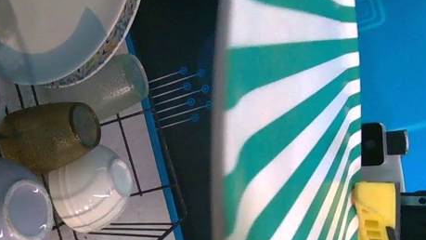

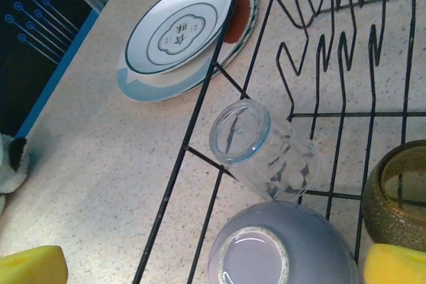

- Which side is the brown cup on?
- Right
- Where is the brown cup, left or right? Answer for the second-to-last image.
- Left
